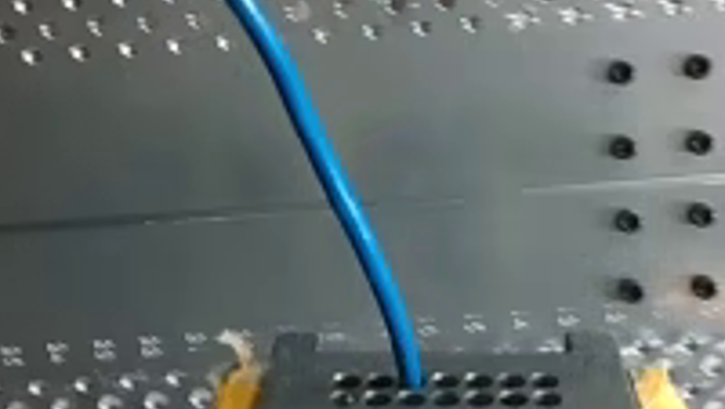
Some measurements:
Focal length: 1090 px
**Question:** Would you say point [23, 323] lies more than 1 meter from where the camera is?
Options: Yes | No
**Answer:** No

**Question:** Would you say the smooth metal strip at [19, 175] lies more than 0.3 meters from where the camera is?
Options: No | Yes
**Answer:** Yes

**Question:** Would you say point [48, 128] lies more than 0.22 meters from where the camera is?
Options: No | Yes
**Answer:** Yes

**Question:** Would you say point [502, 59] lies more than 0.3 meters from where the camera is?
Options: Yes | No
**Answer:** Yes

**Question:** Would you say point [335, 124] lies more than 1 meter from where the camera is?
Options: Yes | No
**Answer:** No

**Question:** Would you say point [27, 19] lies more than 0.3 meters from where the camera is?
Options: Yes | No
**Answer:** Yes

